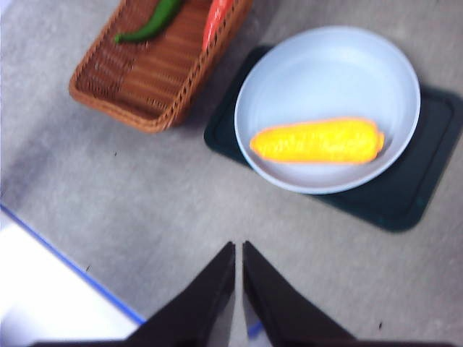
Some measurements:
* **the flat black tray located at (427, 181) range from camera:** 0.33 metres.
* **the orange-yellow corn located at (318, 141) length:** 0.14 metres.
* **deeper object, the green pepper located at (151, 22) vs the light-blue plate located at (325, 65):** The green pepper.
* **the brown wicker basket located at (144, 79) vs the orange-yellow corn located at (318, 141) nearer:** The orange-yellow corn.
